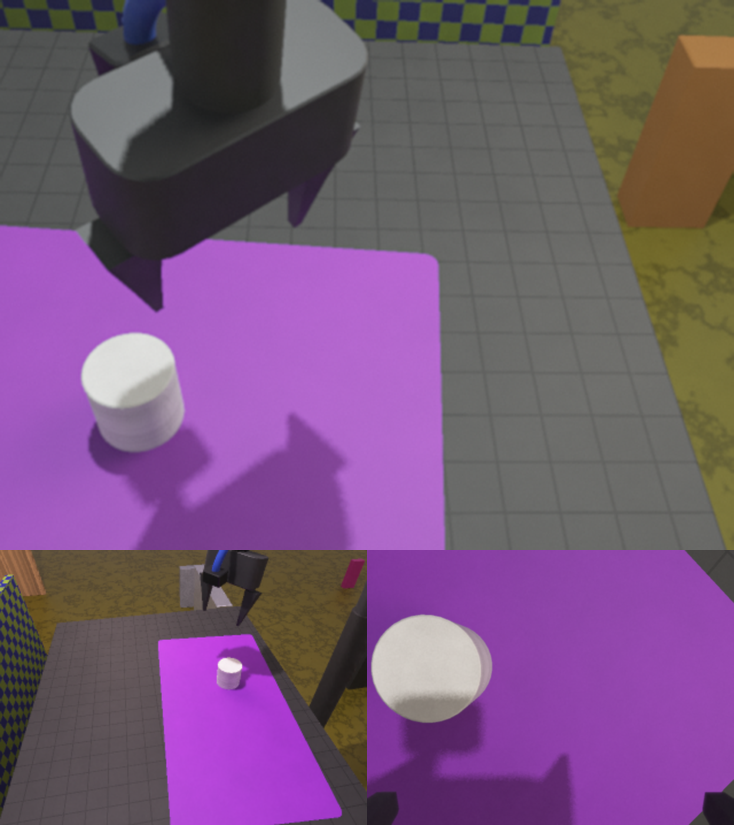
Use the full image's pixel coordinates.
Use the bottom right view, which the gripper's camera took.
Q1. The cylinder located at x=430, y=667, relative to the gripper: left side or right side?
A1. Left

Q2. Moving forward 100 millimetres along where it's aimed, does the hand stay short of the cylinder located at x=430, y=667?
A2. No

